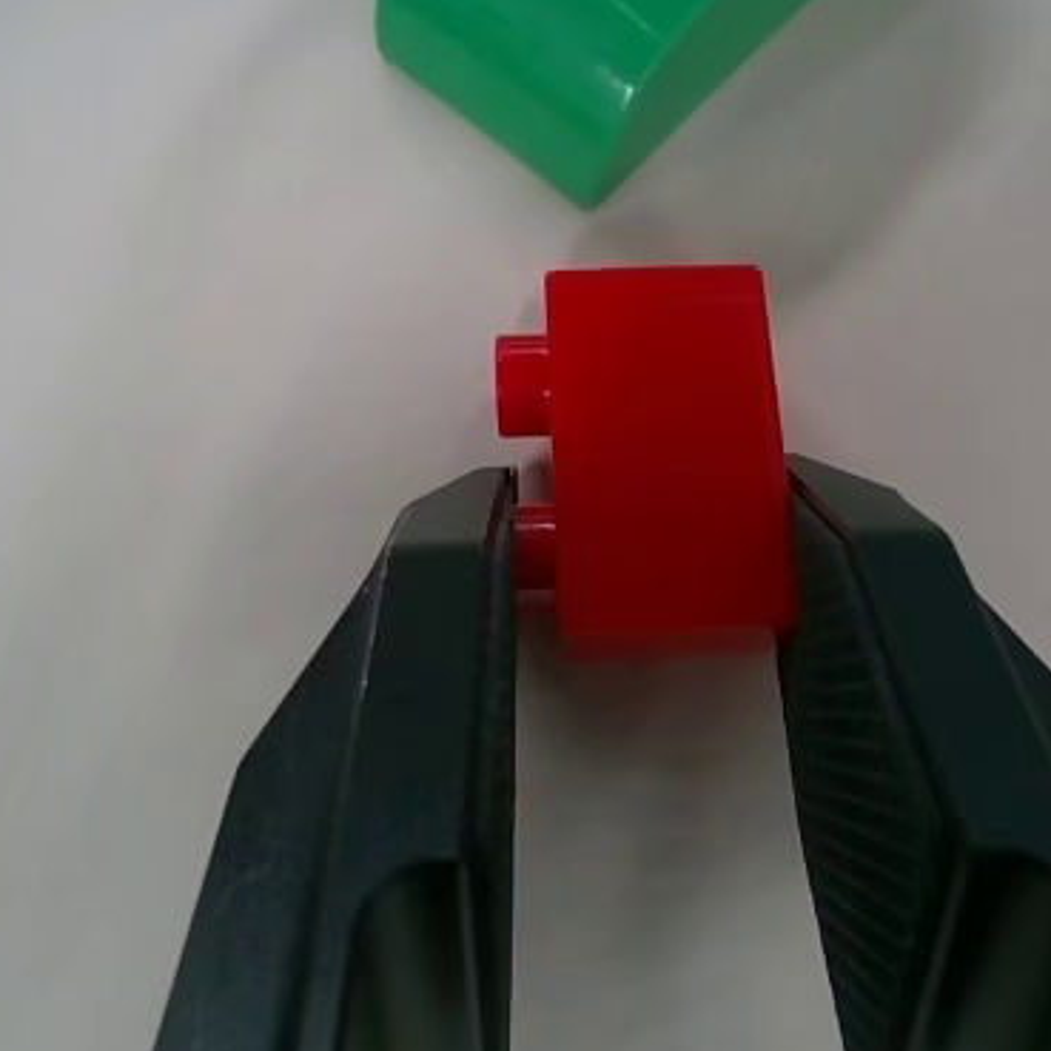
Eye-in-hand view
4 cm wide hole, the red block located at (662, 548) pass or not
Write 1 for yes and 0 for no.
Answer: 1
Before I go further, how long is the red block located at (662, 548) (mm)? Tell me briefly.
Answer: Tip to tip, the red block located at (662, 548) measures about 31 mm.
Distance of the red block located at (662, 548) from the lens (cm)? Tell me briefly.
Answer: From the lens, the red block located at (662, 548) is about 8.7 cm away.
